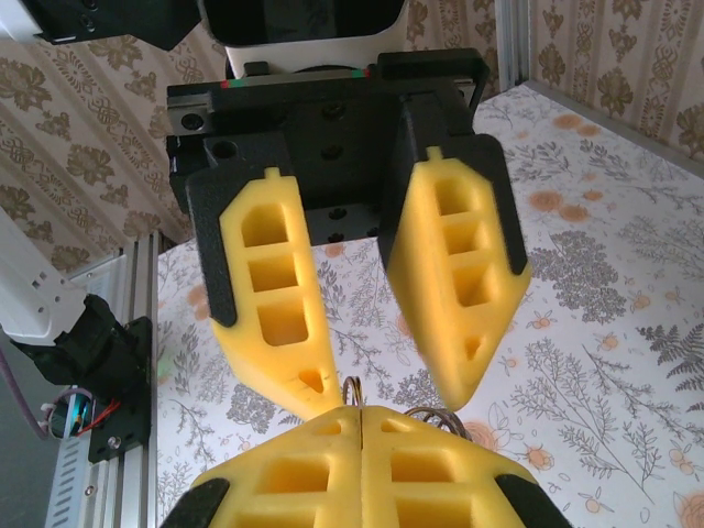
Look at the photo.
**Forward distance along the gripper's pointing direction, fingertips to the floral table cover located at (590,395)?**
8.8 in.

**how much do we shift the wrist sideways to center the fingers on the floral table cover**
8.3 in to the right.

